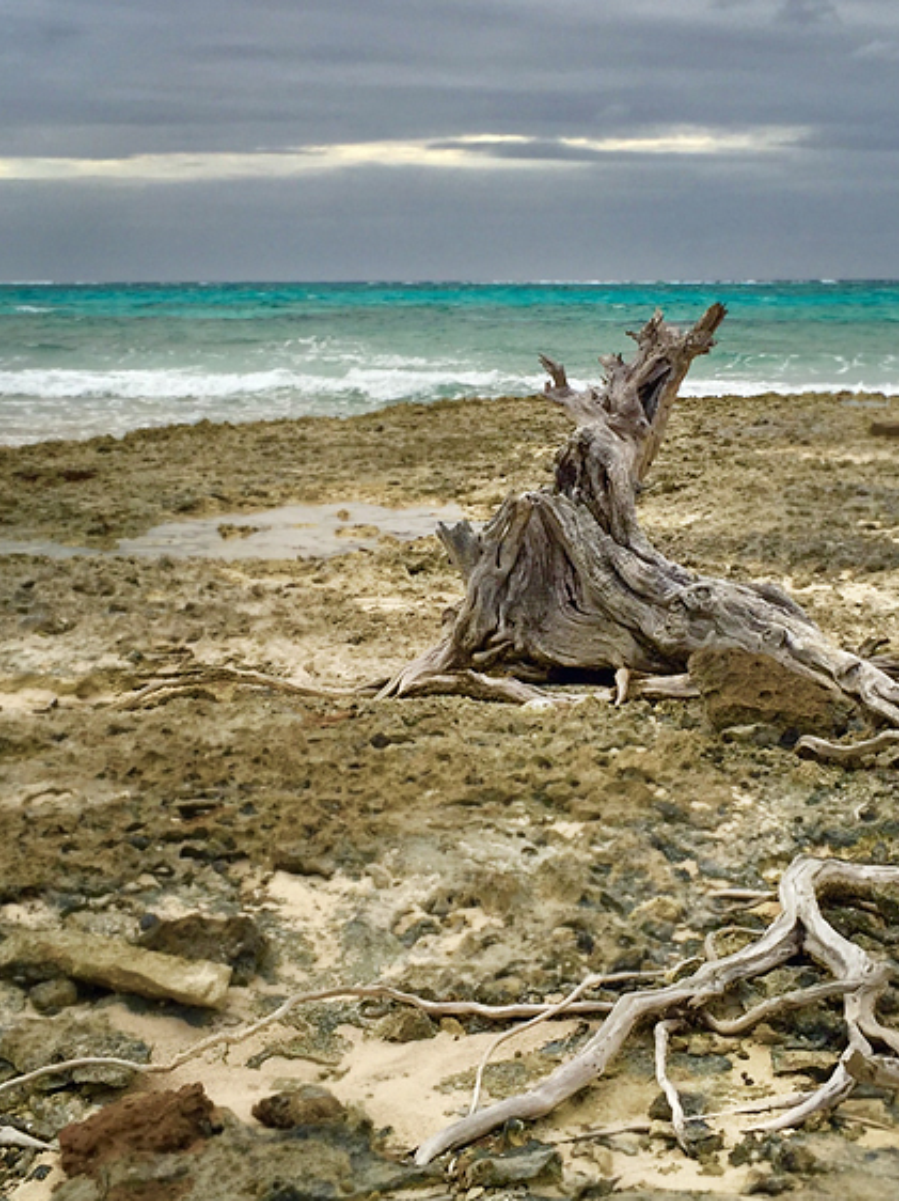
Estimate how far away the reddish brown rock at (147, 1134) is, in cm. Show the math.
Opposite edges: (59, 1145), (215, 1109)
Real size ≈ 37.2 cm
Size in the image = √((215 − 59)² + (1145 − 1109)²) = 160 px
Focal length ≈ 1420 px
Depth = focal length × real size ÷ size in the image = 1420 × 37.2 ÷ 160 = 330.2 cm
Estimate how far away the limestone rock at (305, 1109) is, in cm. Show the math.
Opposite edges: (251, 1114), (343, 1105)
Real size ≈ 22.2 cm
Size in the image = √((343 − 251)² + (1114 − 1105)²) = 92 px
Depth = focal length × real size ÷ size in the image = 1420 × 22.2 ÷ 92 = 342.7 cm
